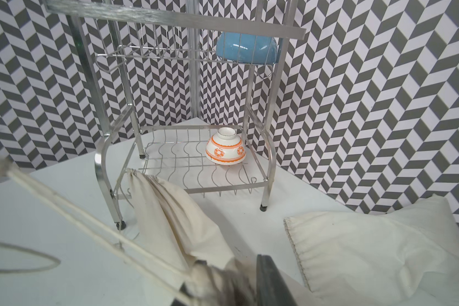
Relative to the gripper, the orange-and-white bowl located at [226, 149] is on the right.
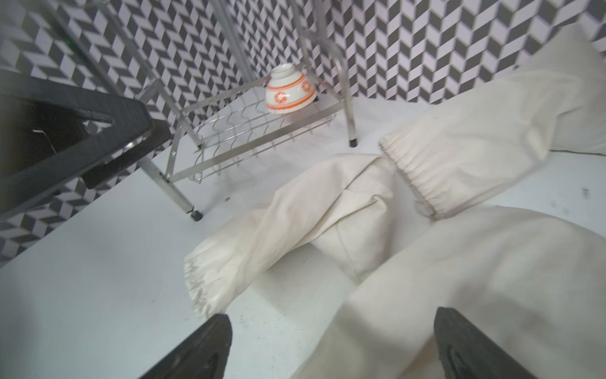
Relative to the gripper, the orange-and-white bowl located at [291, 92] is on the left.
